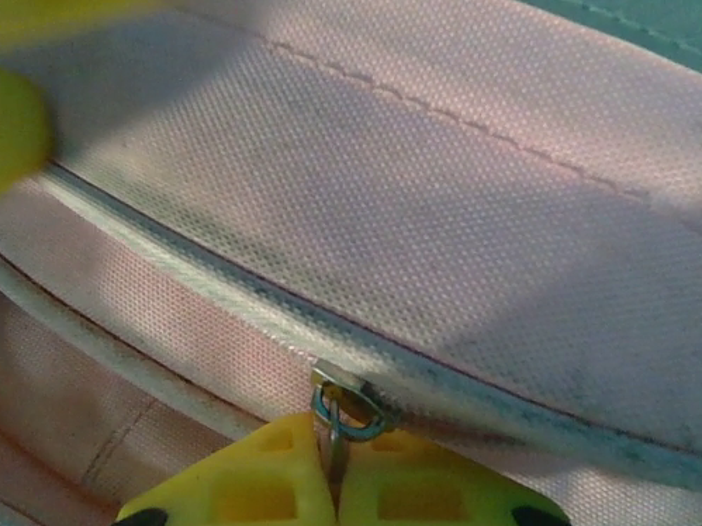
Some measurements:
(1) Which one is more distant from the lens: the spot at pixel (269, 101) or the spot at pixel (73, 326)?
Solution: the spot at pixel (73, 326)
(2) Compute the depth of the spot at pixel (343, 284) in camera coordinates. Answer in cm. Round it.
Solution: 7 cm
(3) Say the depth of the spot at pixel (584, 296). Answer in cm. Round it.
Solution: 7 cm
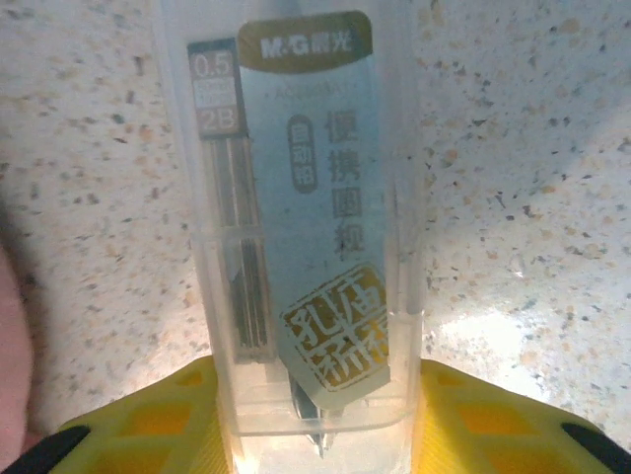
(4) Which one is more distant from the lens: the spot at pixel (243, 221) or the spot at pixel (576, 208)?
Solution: the spot at pixel (576, 208)
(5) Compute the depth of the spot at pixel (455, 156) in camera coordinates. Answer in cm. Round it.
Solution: 10 cm
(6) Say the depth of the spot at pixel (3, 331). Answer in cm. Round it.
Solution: 11 cm
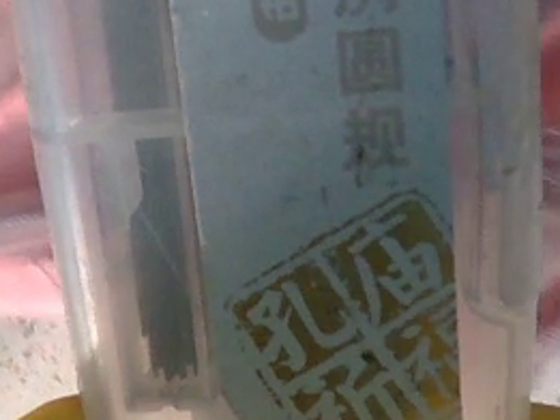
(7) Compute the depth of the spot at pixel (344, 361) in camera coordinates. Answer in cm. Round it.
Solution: 7 cm
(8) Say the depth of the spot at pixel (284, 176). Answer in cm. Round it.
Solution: 7 cm
